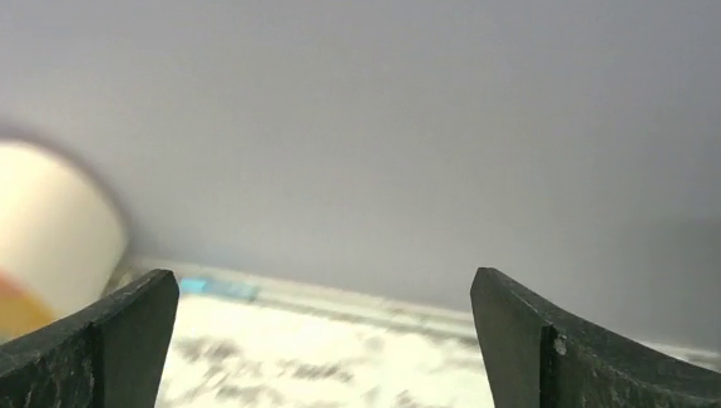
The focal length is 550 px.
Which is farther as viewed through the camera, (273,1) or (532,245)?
(532,245)

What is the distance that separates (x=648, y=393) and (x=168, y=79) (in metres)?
0.532

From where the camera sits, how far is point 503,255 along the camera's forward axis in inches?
22.51

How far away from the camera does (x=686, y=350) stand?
0.591m

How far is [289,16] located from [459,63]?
0.463 ft

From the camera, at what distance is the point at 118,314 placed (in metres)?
0.108

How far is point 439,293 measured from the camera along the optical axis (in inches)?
25.90

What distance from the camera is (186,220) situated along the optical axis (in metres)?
0.707

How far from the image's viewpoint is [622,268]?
534 millimetres

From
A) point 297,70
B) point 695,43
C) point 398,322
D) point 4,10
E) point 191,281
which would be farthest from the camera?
point 191,281

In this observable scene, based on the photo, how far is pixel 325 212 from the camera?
23.95 inches

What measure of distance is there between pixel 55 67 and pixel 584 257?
579 mm

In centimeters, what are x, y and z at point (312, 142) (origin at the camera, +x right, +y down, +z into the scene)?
(-4.7, -6.0, 53.3)

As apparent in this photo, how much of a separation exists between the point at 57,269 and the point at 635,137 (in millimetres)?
606

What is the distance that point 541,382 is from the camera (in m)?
0.101

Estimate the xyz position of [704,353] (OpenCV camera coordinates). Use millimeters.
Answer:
(369, 161, 586)

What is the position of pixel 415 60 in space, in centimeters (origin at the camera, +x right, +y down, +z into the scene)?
(4.3, -11.3, 43.3)

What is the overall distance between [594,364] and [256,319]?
66.9 centimetres

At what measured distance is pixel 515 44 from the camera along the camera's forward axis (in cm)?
39.9

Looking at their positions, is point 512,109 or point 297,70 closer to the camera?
point 512,109

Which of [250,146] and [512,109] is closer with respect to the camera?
[512,109]

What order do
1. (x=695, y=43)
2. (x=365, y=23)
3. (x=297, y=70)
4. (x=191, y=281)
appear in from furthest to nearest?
(x=191, y=281) → (x=297, y=70) → (x=365, y=23) → (x=695, y=43)

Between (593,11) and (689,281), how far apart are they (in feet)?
0.982
